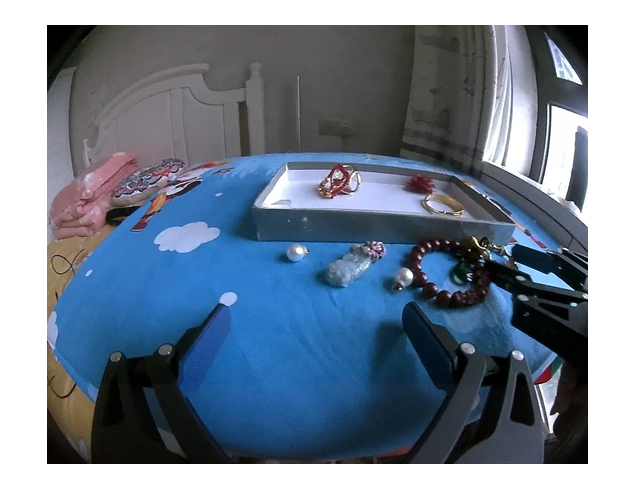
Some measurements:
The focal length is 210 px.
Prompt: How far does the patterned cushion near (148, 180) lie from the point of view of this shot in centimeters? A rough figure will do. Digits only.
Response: 55

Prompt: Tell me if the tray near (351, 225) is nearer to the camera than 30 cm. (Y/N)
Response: Y

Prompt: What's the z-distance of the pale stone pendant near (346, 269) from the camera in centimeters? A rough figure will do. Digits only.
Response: 14

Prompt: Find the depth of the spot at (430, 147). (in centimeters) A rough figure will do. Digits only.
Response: 64

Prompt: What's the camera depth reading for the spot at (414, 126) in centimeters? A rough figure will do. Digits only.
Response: 66

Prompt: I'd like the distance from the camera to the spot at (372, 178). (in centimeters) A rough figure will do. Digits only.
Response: 31

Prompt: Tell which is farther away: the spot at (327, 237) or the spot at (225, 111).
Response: spot at (225, 111)

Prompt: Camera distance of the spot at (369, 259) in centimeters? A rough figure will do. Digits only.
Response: 15

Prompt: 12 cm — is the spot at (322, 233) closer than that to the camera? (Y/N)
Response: N

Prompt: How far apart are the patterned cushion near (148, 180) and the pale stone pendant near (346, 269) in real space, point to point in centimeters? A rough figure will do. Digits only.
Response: 81

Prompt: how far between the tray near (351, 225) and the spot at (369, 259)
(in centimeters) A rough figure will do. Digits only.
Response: 4

